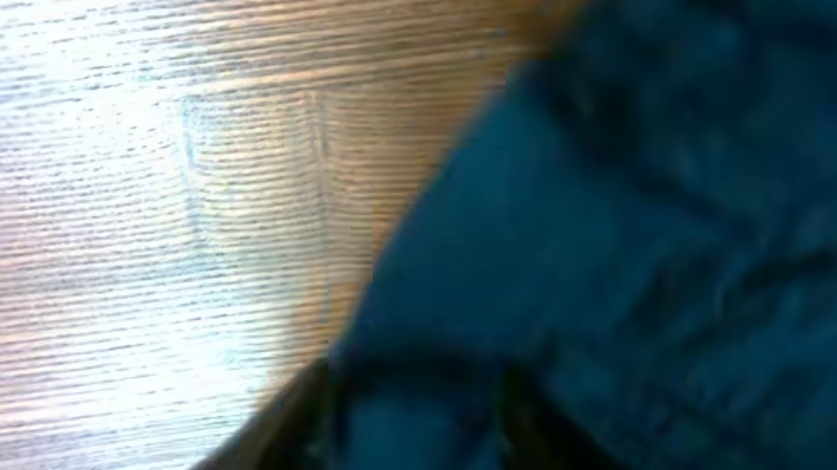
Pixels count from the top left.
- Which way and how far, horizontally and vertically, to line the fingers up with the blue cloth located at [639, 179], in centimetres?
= right by 6.5, up by 2.6
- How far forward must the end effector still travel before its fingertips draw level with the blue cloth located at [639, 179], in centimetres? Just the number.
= 5.2
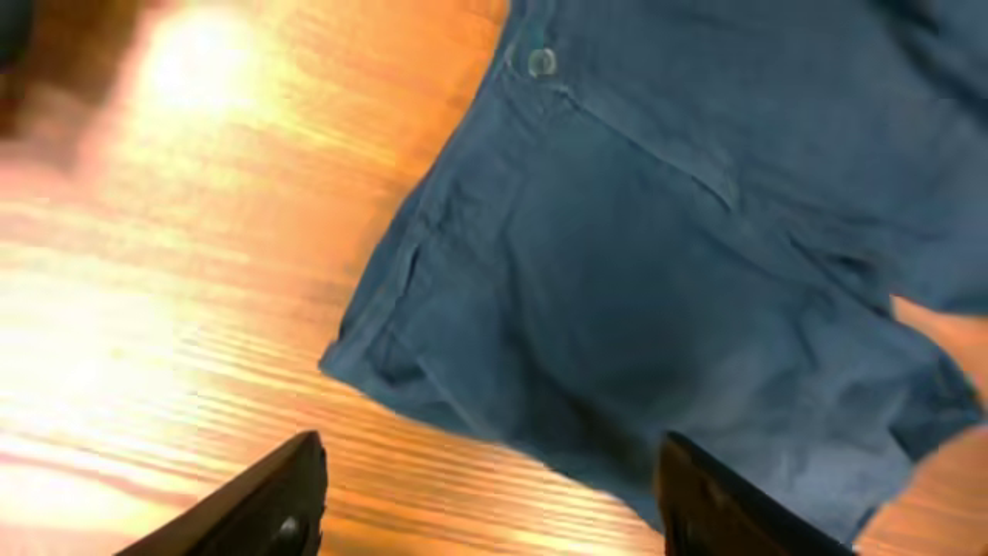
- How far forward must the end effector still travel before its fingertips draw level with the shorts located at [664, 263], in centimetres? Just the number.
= 23.7
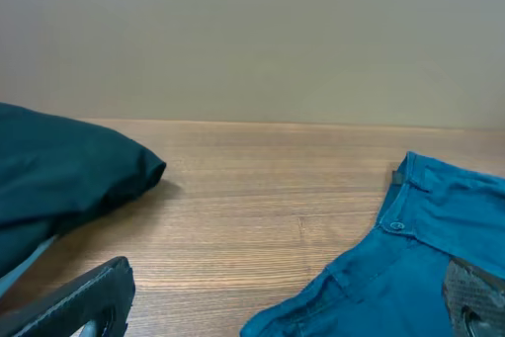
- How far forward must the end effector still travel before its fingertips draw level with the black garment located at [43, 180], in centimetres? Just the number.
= 18.9
